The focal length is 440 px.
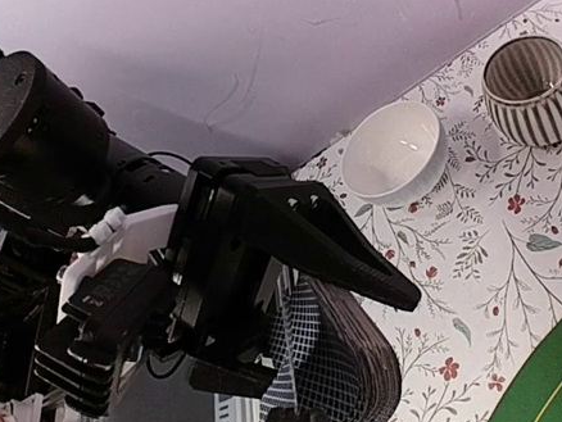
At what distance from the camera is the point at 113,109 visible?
604 millimetres

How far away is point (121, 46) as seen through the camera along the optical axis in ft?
1.745

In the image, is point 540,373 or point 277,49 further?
point 277,49

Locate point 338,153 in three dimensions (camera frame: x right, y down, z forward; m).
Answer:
(0.077, -0.078, 0.584)

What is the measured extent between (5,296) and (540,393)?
3783 millimetres

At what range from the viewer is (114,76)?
56.4 centimetres

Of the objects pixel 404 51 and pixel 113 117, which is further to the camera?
pixel 113 117

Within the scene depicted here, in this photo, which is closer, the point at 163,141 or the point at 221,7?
the point at 221,7

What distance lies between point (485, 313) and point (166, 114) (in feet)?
1.638

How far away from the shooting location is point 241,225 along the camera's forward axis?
165 millimetres

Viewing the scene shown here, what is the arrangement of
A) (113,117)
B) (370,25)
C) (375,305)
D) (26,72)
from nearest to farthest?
(26,72) → (375,305) → (370,25) → (113,117)

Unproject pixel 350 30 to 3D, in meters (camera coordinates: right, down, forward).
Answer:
(0.092, -0.239, 0.540)

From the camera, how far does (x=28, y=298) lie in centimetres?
325.3

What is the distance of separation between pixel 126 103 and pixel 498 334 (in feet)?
1.818

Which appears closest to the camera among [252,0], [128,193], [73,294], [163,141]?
[73,294]

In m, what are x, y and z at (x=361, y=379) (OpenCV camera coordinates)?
(0.025, 0.053, 0.130)

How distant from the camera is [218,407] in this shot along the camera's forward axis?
0.513m

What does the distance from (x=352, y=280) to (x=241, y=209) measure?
4.9 centimetres

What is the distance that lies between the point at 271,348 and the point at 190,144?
1.687 ft

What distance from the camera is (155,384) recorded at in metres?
0.633

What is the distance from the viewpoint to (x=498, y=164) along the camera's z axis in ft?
1.307

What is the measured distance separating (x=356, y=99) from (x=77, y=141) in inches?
19.65

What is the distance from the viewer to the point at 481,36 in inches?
21.50
